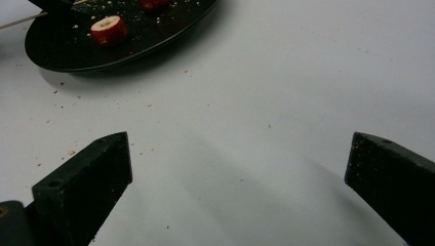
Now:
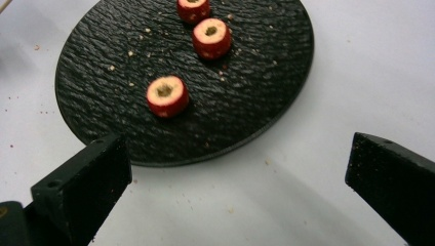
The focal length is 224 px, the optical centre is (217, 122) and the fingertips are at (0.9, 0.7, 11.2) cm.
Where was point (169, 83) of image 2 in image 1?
[110, 19]
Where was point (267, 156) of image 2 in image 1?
[188, 65]
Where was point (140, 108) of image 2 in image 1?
[86, 41]
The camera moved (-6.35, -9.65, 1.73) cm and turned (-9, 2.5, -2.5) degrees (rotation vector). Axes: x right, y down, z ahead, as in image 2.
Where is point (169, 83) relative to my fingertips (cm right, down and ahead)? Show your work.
In image 1: (110, 19)
Lens distortion: small
Corrected for the turn = (110, 19) rotated by (9, -2.5, 2.5) degrees = (93, -36)
Disparity in y = -36 − 83 = -119 px
Pixels from centre = -36 − 122 = -158 px
Depth = (focal length × move down − pixels from centre × move ahead) ÷ disparity = (224 × (-9.65) − (-158) × 1.73) ÷ (-119) = (-2161.6 − (-273.34)) ÷ (-119) = -1888.26 ÷ (-119) = 15.9 cm
Right of the camera = (x − centre x) × depth ÷ focal length = (169 − 217) × 15.9 ÷ 224 = -3.4 cm
Down from the camera = (y − centre y) × depth ÷ focal length = (83 − 122) × 15.9 ÷ 224 = -2.8 cm
From the fingertips = (right, down, depth) − fingertips = (-3.4, -2.8, 15.9) − (0.9, 0.7, 11.2) = (-4.3, -3.5, 4.7) cm
If I closed now, would that point be between the fingertips? no
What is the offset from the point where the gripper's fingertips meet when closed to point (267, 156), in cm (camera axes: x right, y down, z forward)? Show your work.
In image 1: (188, 65)
Lens distortion: small
Corrected for the turn = (188, 65) rotated by (9, -2.5, 2.5) degrees = (180, 24)
Disparity in y = 24 − 156 = -132 px
Pixels from centre = 24 − 122 = -98 px
Depth = (focal length × move down − pixels from centre × move ahead) ÷ disparity = (224 × (-9.65) − (-98) × 1.73) ÷ (-132) = (-2161.6 − (-169.54)) ÷ (-132) = -1992.06 ÷ (-132) = 15.1 cm
Right of the camera = (x − centre x) × depth ÷ focal length = (267 − 217) × 15.1 ÷ 224 = 3.4 cm
Down from the camera = (y − centre y) × depth ÷ focal length = (156 − 122) × 15.1 ÷ 224 = 2.3 cm
From the fingertips = (right, down, depth) − fingertips = (3.4, 2.3, 15.1) − (0.9, 0.7, 11.2) = (2.5, 1.6, 3.9) cm
If I closed now, would that point be between the fingertips? no
